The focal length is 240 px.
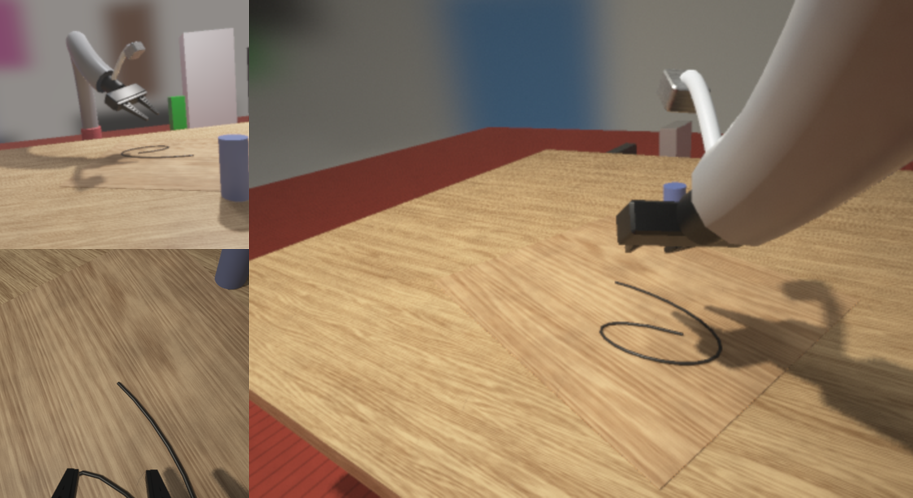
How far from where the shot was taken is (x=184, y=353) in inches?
10.37

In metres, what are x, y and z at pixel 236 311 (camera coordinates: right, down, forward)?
(0.128, -0.071, 0.278)

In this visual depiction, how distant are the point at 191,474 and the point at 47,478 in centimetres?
13.3

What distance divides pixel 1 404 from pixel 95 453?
0.12 meters

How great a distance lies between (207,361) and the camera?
255 mm

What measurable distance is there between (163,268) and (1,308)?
23.2cm

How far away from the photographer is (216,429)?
225 mm

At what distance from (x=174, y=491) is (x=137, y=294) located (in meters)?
0.23

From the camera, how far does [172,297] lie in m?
0.30

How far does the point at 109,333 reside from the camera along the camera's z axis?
0.29 meters

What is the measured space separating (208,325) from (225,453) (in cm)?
14.0

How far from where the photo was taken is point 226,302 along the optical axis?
285mm

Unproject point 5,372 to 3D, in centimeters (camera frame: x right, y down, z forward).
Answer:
(-14.3, -0.1, 28.4)

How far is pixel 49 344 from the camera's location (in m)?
0.29

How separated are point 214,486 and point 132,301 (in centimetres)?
22.3

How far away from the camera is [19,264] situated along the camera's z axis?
1.216 ft

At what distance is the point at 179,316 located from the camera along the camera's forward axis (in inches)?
11.24

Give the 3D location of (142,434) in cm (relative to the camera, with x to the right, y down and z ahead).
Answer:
(1.8, 5.9, 23.1)
